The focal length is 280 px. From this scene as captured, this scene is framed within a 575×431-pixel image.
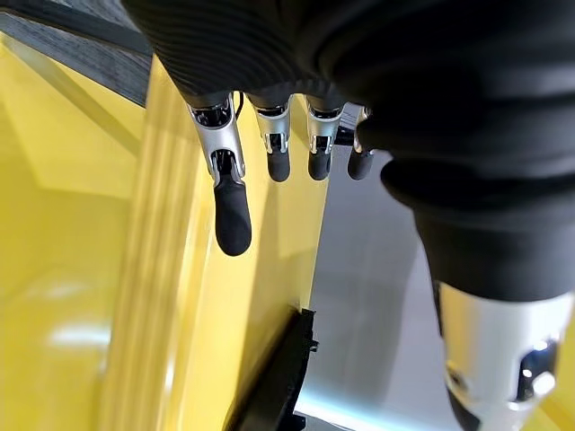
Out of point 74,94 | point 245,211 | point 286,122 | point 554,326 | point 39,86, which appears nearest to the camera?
point 554,326

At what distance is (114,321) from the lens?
0.170 meters

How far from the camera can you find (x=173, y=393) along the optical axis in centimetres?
16.4

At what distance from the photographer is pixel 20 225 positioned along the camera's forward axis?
0.374 meters

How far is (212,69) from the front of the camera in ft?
0.263

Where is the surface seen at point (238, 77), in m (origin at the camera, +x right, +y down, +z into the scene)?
(-0.016, -0.045, 0.083)

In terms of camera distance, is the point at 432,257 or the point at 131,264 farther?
the point at 131,264

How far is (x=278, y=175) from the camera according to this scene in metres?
0.197

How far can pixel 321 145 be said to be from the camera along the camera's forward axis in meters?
0.170

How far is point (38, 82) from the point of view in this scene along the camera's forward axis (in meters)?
0.376

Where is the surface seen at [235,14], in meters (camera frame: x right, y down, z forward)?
(-0.013, -0.047, 0.061)

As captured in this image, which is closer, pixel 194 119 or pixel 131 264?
pixel 194 119

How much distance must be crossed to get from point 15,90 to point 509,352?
53.8 centimetres

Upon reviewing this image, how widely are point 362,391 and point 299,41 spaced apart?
0.903 metres

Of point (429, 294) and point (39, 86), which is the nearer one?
point (39, 86)

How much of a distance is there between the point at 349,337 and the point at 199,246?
2.396 feet

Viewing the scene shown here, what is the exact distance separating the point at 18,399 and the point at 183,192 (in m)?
0.470

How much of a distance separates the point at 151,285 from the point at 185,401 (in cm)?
7.3

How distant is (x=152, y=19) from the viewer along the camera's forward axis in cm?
6.6

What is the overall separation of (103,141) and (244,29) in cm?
52.0

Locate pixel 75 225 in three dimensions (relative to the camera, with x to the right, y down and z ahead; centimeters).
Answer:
(-34.1, -0.9, 44.3)

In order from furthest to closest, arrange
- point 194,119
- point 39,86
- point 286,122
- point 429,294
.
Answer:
1. point 429,294
2. point 39,86
3. point 286,122
4. point 194,119

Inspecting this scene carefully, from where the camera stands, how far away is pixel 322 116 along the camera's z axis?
0.147 metres
